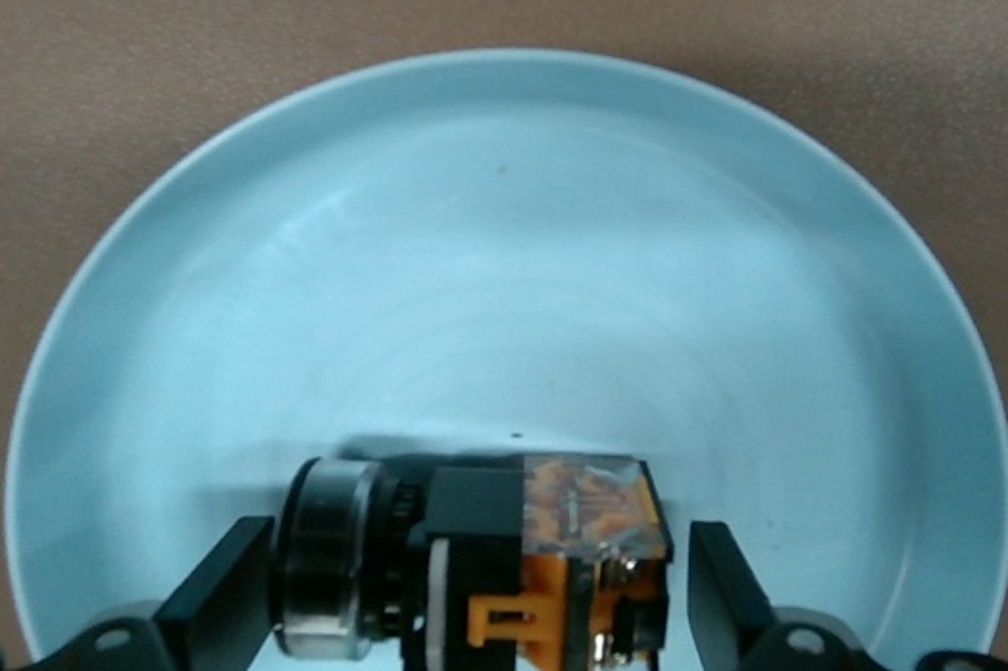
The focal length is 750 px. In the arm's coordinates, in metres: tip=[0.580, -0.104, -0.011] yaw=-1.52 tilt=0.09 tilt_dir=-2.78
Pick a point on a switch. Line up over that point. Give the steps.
Switch: pixel (487, 571)
Spot straight below the gripper: (482, 566)
Offset right in the image ≈ 0.002 m
Offset up in the image ≈ 0.023 m
Image right, in the arm's axes = (cos(yaw), sin(yaw)) = (cos(-1.52), sin(-1.52)) = (0.051, -0.999)
Image up, in the arm's axes = (-sin(yaw), cos(yaw)) = (0.999, 0.051)
Move = offset right · image right + offset up · image up = 0.002 · (0.051, -0.999) + 0.023 · (0.999, 0.051) = (0.023, -0.001) m
Goal = tip + move = (0.580, -0.104) + (0.023, -0.001) = (0.603, -0.105) m
Distance to move = √(0.023² + (-0.001)²) = 0.023 m
Lined up before moving (within 0.02 m)? 0.023 ≥ 0.02, so no
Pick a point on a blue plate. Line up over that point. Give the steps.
Blue plate: pixel (503, 277)
Spot straight below the gripper: (482, 566)
Offset right in the image ≈ 0.005 m
Offset up in the image ≈ 0.067 m
Image right, in the arm's axes = (cos(yaw), sin(yaw)) = (cos(-1.52), sin(-1.52)) = (0.051, -0.999)
Image up, in the arm's axes = (-sin(yaw), cos(yaw)) = (0.999, 0.051)
Move = offset right · image right + offset up · image up = 0.005 · (0.051, -0.999) + 0.067 · (0.999, 0.051) = (0.067, -0.002) m
Goal = tip + move = (0.580, -0.104) + (0.067, -0.002) = (0.647, -0.106) m
Distance to move = √(0.067² + (-0.002)²) = 0.067 m
Lined up before moving (within 0.02 m)? 0.067 ≥ 0.02, so no
